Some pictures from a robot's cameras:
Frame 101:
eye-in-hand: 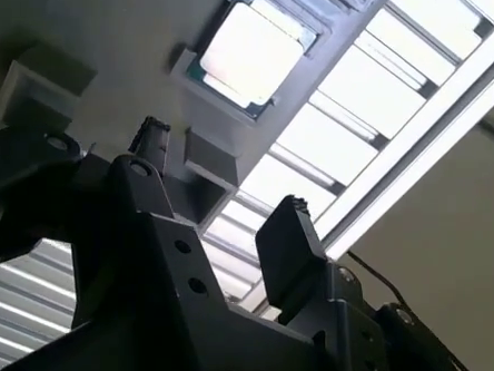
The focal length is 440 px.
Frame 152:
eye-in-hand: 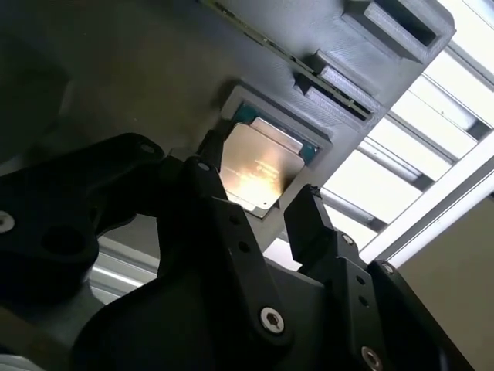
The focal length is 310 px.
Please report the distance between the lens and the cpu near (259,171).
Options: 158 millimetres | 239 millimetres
158 millimetres
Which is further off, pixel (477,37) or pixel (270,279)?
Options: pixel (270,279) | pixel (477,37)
pixel (477,37)
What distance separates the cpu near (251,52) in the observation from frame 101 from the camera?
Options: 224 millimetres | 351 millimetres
224 millimetres
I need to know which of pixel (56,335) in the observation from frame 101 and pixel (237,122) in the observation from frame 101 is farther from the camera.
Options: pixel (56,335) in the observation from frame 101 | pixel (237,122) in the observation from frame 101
pixel (56,335) in the observation from frame 101
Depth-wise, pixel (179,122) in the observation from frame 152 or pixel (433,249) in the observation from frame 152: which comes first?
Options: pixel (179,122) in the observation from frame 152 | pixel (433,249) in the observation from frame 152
pixel (179,122) in the observation from frame 152
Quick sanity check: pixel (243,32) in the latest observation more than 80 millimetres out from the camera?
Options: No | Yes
Yes
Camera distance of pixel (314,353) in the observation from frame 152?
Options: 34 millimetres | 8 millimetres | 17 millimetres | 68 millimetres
68 millimetres
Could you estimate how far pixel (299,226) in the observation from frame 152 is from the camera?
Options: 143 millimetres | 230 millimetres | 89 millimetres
143 millimetres
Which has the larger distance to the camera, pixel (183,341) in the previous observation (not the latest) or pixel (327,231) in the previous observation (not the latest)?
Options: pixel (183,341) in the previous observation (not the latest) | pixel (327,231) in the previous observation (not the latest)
pixel (327,231) in the previous observation (not the latest)
